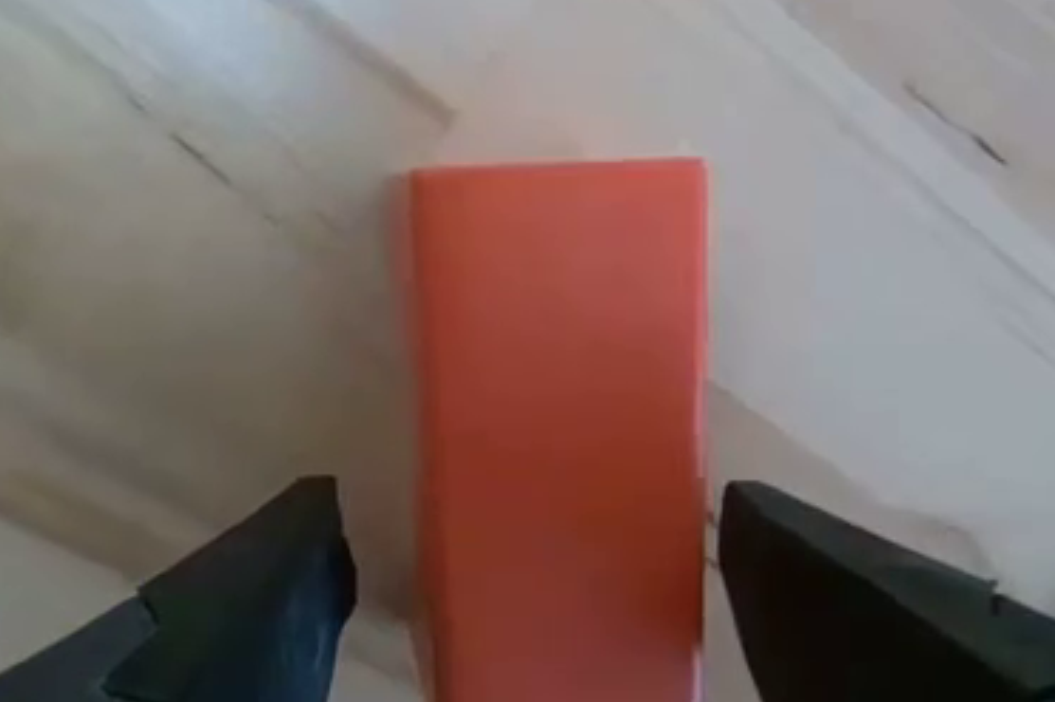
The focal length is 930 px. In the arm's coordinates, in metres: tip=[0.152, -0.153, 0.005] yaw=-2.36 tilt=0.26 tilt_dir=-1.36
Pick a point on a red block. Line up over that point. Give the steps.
Red block: pixel (561, 444)
Where the gripper would land: (548, 513)
Error right in the picture ≈ -0.001 m
Error up in the picture ≈ 0.011 m
Picture right, in the arm's axes = (cos(yaw), sin(yaw)) = (cos(-2.36), sin(-2.36)) = (-0.710, -0.704)
Picture up, in the arm's axes = (-sin(yaw), cos(yaw)) = (0.704, -0.710)
Move = error right · picture right + error up · picture up = -0.001 · (-0.710, -0.704) + 0.011 · (0.704, -0.710) = (0.008, -0.007) m
New position = tip + move = (0.152, -0.153) + (0.008, -0.007) = (0.160, -0.160) m
Length of the move = √(0.008² + (-0.007)²) = 0.011 m
Already lined up (within 0.02 m)? 0.011 < 0.02, so yes
